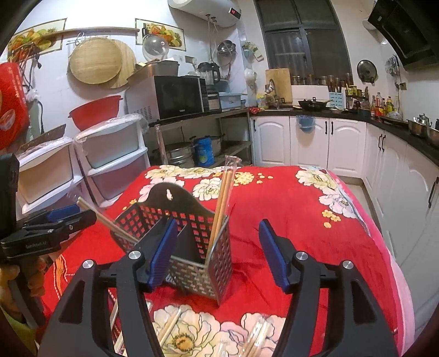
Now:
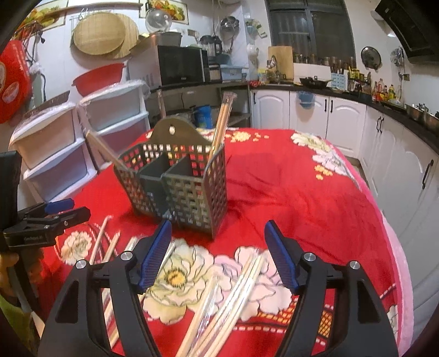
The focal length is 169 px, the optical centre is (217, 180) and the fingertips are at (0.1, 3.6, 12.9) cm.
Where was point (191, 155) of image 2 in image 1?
[193, 224]
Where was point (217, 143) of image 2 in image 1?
[220, 216]
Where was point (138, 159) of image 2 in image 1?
[137, 222]
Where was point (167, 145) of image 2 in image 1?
[166, 211]
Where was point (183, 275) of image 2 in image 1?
[191, 341]
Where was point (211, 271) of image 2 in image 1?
[218, 337]
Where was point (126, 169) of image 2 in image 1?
[124, 234]
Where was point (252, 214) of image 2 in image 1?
[258, 278]
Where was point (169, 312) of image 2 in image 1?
out of view
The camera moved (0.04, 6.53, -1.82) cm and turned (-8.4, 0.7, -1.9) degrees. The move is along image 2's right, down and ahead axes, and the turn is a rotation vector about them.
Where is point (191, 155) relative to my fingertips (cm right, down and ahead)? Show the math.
Same point in image 1: (193, 224)
Lens distortion: small
With the camera's turn undone = (193, 224) rotated by (8.4, -0.7, 1.9) degrees = (191, 198)
Disparity in y = 198 - 155 = 43 px
Pixels from centre = 198 - 180 = 18 px
Depth = (focal length * move down - pixels from centre * move ahead) / disparity = (169 * 6.53 - 18 * (-1.82)) / 43 = (1103.57 - (-32.76)) / 43 = 1136.33 / 43 = 26.4 cm
Right of the camera = (x - centre x) * depth / focal length = (191 - 217) * 26.4 / 169 = -4.1 cm
Down from the camera = (y - centre y) * depth / focal length = (155 - 180) * 26.4 / 169 = -3.9 cm
Offset = (right, down, depth) - fingertips = (-4.1, -3.9, 26.4) - (0.1, 3.6, 12.9) = (-4.2, -7.5, 13.5) cm
Between the fingers? no
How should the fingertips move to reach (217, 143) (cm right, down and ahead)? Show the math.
Same point in image 1: (220, 216)
Lens distortion: small
With the camera's turn undone = (220, 216) rotated by (8.4, -0.7, 1.9) degrees = (217, 191)
Disparity in y = 191 - 143 = 48 px
Pixels from centre = 191 - 180 = 11 px
Depth = (focal length * move down - pixels from centre * move ahead) / disparity = (169 * 6.53 - 11 * (-1.82)) / 48 = (1103.57 - (-20.02)) / 48 = 1123.59 / 48 = 23.4 cm
Right of the camera = (x - centre x) * depth / focal length = (217 - 217) * 23.4 / 169 = 0.0 cm
Down from the camera = (y - centre y) * depth / focal length = (143 - 180) * 23.4 / 169 = -5.1 cm
Offset = (right, down, depth) - fingertips = (0.0, -5.1, 23.4) - (0.1, 3.6, 12.9) = (-0.1, -8.7, 10.5) cm
Between the fingers? no
